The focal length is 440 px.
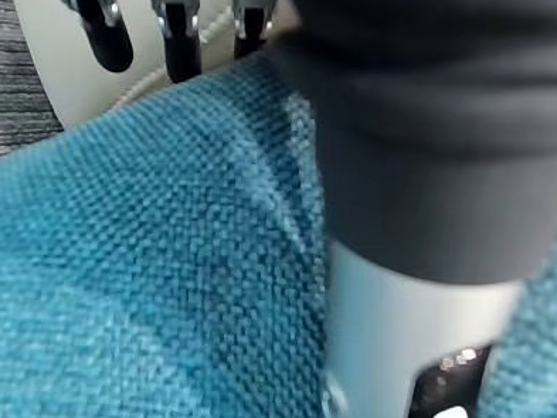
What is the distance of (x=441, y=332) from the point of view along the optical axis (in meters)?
0.07

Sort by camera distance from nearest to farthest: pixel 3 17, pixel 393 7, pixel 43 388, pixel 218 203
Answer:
pixel 393 7 → pixel 43 388 → pixel 218 203 → pixel 3 17

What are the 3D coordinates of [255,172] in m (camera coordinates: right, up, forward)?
(-0.006, 0.009, 0.108)

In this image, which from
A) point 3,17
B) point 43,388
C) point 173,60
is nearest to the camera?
point 43,388

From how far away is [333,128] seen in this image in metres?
0.06

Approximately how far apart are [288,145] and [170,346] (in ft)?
0.18

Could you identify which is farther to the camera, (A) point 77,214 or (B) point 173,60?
(B) point 173,60

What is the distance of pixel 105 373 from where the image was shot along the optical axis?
0.09 meters

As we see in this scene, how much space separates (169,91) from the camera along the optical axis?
120 millimetres

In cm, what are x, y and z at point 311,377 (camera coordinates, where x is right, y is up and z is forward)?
(0.7, -3.6, 9.5)

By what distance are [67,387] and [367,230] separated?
6.8cm

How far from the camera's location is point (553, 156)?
0.184 ft

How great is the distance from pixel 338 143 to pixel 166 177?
0.06 meters

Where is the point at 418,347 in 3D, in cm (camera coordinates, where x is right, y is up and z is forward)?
(2.1, -2.1, 7.0)

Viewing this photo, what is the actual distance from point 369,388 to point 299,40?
0.06m

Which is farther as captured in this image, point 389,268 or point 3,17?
point 3,17

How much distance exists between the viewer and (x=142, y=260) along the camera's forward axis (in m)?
0.10

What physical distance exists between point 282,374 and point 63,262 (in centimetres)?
5.5

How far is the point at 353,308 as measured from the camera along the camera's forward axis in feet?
0.23

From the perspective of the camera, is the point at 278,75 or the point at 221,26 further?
the point at 221,26

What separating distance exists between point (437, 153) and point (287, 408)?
0.06 m

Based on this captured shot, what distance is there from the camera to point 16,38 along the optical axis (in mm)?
409

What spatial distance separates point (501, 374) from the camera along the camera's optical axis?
0.09 m
